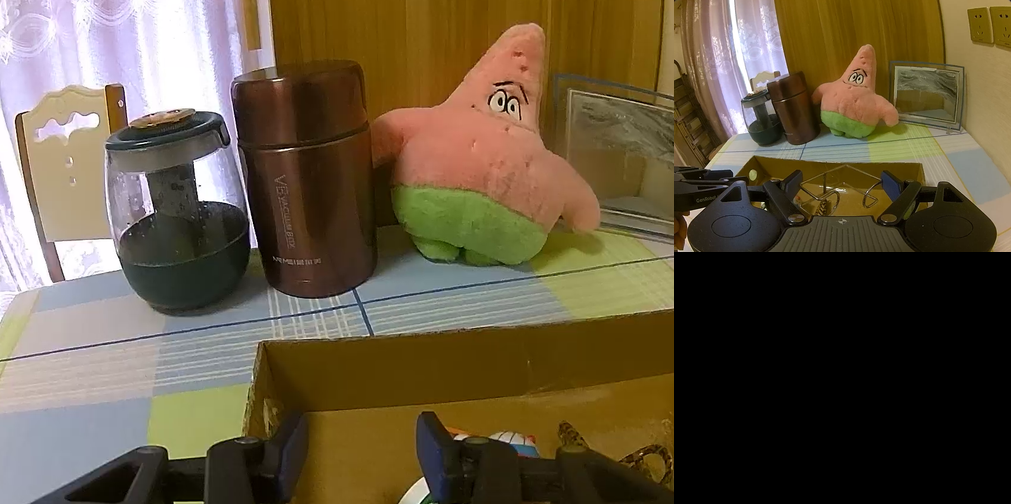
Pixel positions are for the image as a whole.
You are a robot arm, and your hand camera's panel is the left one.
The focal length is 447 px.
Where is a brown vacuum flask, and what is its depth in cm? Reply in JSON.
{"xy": [311, 185], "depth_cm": 33.7}
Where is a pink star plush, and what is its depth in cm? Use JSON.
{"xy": [490, 167], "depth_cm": 33.9}
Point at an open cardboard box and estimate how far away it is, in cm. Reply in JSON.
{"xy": [437, 352], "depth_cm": 25.6}
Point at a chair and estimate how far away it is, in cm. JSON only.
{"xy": [67, 155], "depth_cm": 84.0}
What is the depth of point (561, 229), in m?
0.437
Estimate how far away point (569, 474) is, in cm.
8.1
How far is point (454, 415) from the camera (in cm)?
27.4
